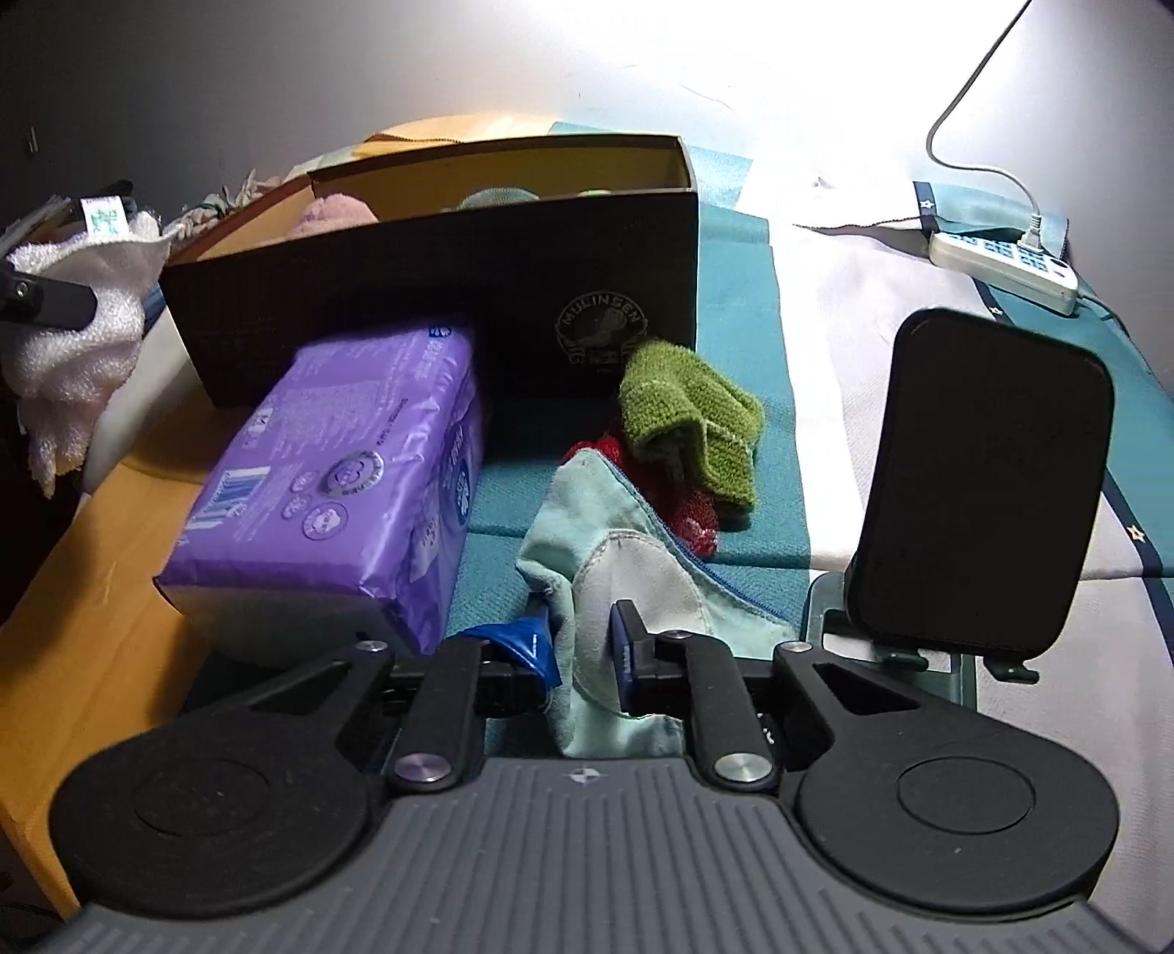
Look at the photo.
the green knitted cloth located at [687, 419] width across:
0.062 m
the green knitted cloth located at [687, 419] depth from viewpoint:
0.196 m
